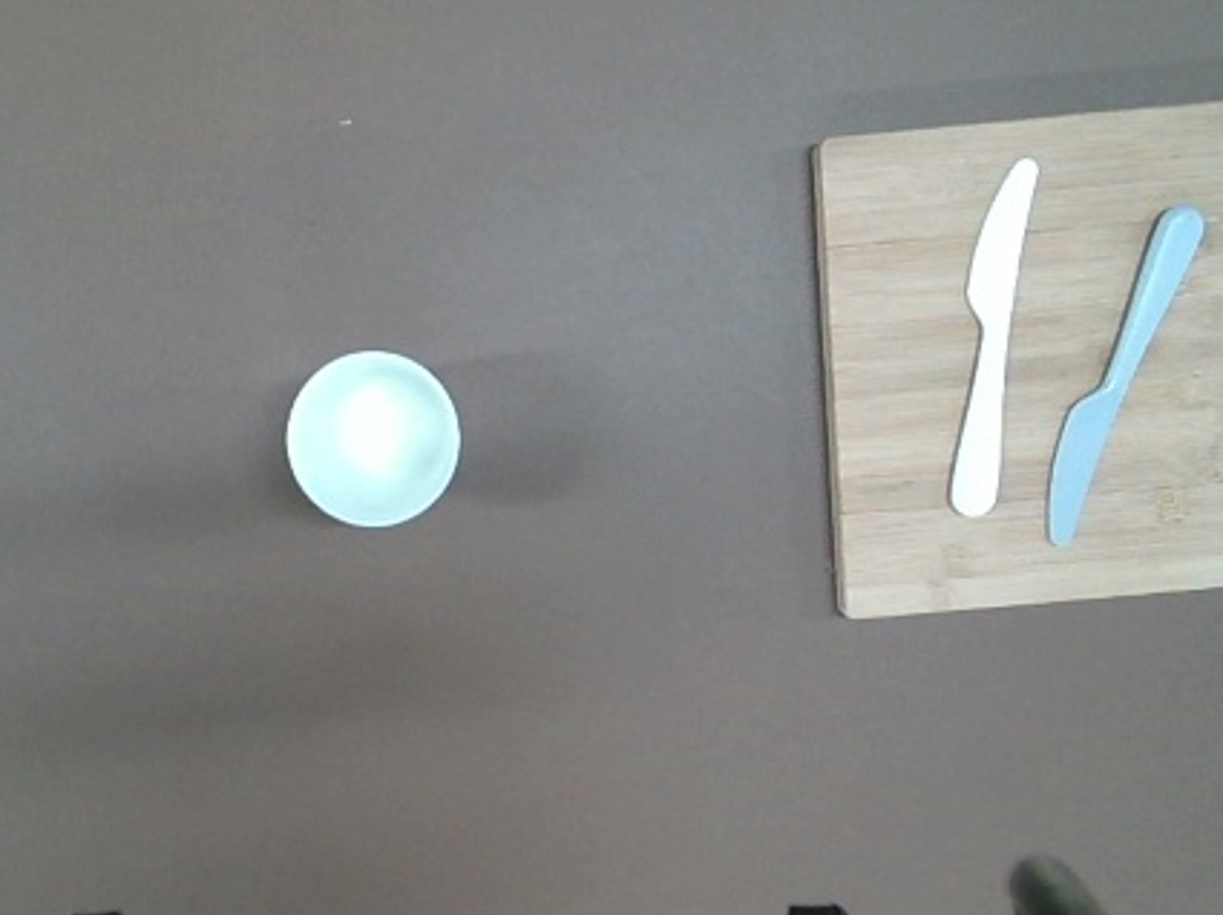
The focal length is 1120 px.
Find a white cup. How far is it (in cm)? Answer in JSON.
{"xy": [372, 427], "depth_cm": 50.7}
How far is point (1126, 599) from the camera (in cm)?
57.6
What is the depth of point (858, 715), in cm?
58.6
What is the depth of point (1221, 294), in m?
0.541
